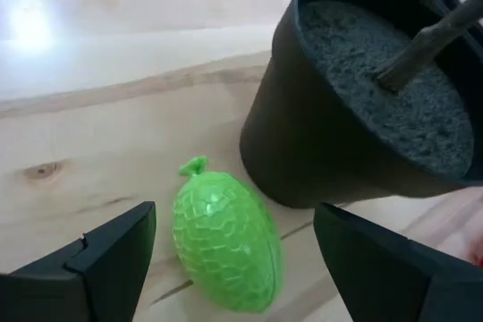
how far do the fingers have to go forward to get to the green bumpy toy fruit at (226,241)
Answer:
Approximately 7 mm
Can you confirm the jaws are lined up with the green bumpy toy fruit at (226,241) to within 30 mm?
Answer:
Yes
